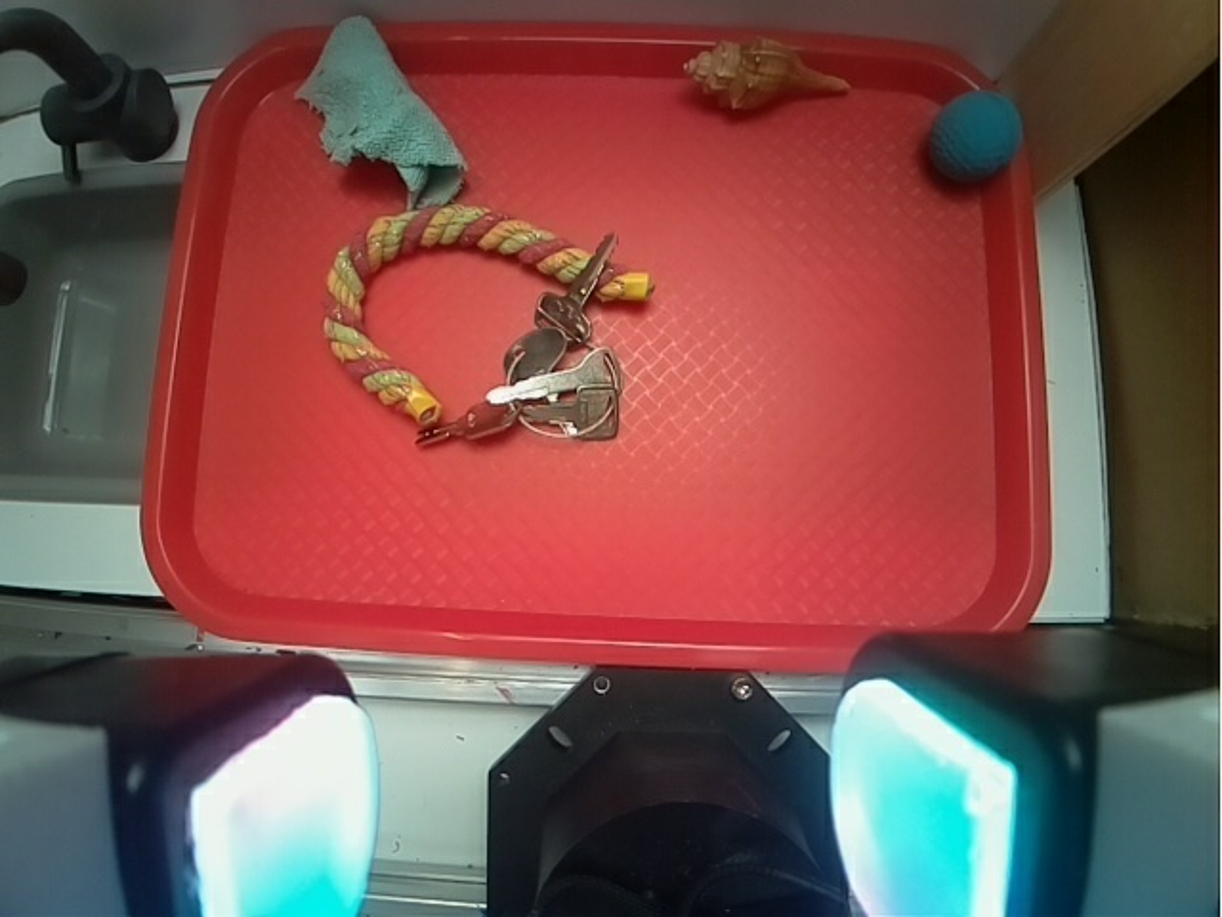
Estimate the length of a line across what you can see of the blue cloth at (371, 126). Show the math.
True span ≈ 5.0 cm
Edge pixels: (329, 157), (416, 96)
Span in the image = √((416 − 329)² + (157 − 96)²) = 106 px
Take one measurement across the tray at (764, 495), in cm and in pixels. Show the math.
True span ≈ 41.8 cm
Edge pixels: (165, 329), (1041, 359)
Span in the image = √((1041 − 165)² + (359 − 329)²) = 877 px
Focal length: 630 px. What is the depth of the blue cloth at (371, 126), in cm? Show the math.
Distance from the camera = focal length × true span ÷ span in the image = 630 × 5.0 ÷ 106 = 29.7 cm
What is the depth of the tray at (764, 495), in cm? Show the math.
Distance from the camera = focal length × true span ÷ span in the image = 630 × 41.8 ÷ 877 = 30.0 cm
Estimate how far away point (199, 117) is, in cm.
31.3
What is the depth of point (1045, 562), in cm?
27.4
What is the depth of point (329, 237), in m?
0.310
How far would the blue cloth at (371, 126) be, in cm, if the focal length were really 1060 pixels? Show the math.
Distance from the camera = focal length × true span ÷ span in the image = 1060 × 5.0 ÷ 106 = 50.0 cm
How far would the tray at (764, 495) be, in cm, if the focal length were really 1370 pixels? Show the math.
Distance from the camera = focal length × true span ÷ span in the image = 1370 × 41.8 ÷ 877 = 65.3 cm
